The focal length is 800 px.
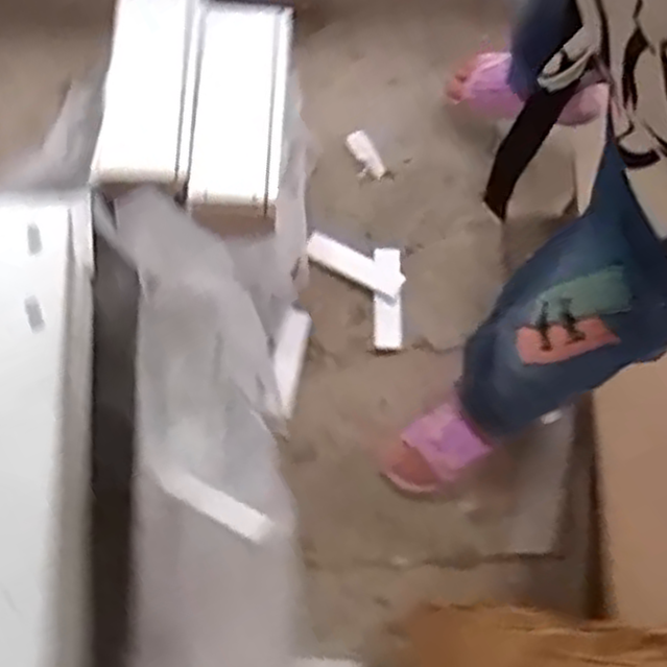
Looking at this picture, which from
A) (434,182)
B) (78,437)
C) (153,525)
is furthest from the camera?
(434,182)

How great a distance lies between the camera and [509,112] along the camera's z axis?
1.320 meters

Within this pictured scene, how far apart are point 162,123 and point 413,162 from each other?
0.447 m

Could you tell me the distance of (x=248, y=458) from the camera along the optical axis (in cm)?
113.1

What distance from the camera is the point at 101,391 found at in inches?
41.50

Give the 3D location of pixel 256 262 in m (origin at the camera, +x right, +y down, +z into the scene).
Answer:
(-0.117, -0.106, 1.198)

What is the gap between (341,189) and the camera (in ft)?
4.370

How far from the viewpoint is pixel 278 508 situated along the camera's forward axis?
1.110 meters

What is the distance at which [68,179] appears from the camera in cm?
120.7

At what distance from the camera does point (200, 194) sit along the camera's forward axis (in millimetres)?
1042

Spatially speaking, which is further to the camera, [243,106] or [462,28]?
[462,28]

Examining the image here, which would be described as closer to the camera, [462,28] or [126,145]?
[126,145]

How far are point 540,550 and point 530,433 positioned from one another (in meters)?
0.166

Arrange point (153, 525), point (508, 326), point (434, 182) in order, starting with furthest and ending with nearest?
point (434, 182) > point (153, 525) > point (508, 326)

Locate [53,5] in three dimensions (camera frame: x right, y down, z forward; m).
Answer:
(-0.498, -0.583, 1.405)

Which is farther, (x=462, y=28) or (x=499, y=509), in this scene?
(x=462, y=28)

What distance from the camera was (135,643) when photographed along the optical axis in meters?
1.022

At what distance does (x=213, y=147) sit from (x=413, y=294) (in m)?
0.394

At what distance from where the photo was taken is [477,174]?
1319 mm

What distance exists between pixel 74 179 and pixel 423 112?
23.52 inches

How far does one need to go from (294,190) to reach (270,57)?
223 mm

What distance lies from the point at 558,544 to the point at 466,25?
88.4 centimetres

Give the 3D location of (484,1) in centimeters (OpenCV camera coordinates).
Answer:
(26.0, -57.4, 142.0)
